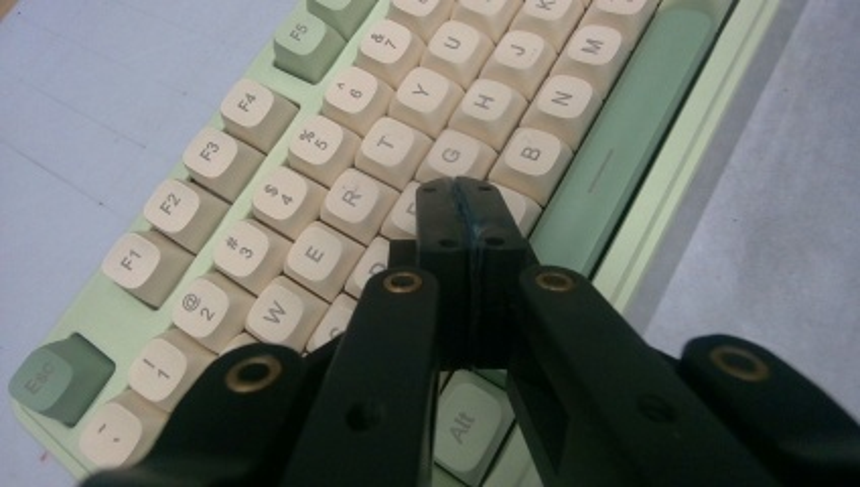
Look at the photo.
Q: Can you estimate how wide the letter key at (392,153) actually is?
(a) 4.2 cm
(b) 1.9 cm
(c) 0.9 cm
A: b
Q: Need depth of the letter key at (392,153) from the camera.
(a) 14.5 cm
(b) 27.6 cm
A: a
